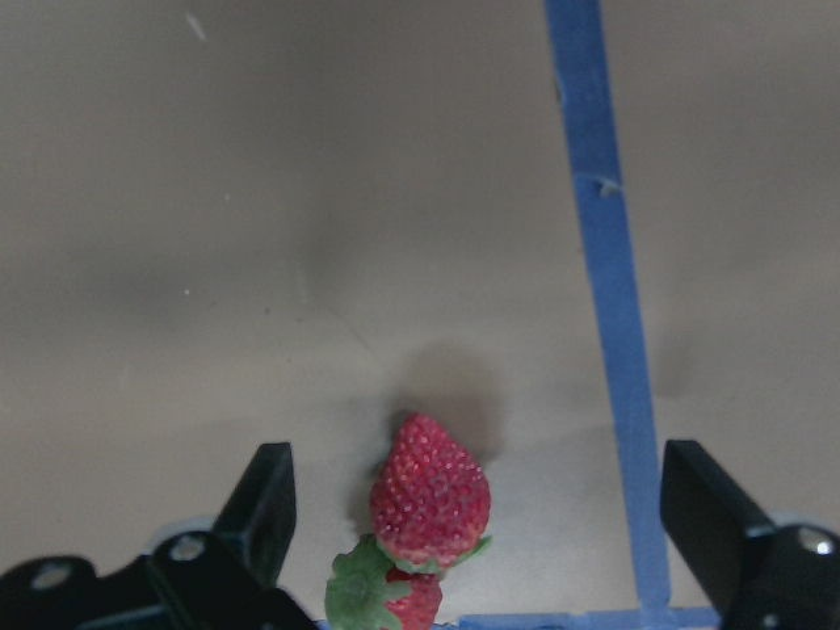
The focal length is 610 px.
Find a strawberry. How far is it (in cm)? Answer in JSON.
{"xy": [429, 495], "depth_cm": 14.7}
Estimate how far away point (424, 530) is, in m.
0.15
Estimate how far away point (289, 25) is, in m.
0.12
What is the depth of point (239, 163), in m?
0.14
